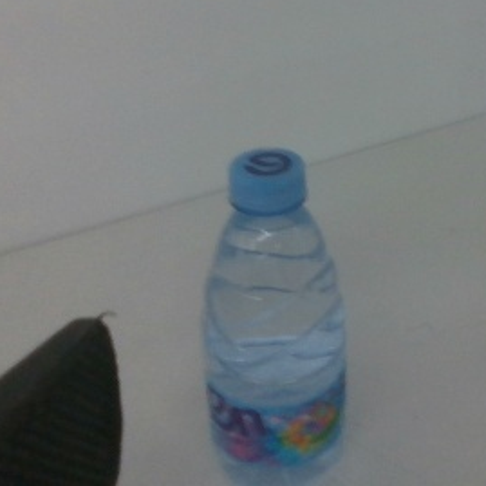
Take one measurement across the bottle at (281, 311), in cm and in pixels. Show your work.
Physical size ≈ 6.1 cm
Edge pixels: (205, 311), (344, 311)
Size in the image = 344 - 205 = 139 px
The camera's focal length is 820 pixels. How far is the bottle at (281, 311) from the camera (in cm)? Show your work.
Depth = focal length * physical size / size in the image = 820 * 6.1 / 139 = 36.0 cm
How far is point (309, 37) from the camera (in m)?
0.629
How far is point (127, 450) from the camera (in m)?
0.412
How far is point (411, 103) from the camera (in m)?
0.712
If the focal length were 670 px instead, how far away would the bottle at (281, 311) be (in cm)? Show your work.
Depth = focal length * physical size / size in the image = 670 * 6.1 / 139 = 29.4 cm
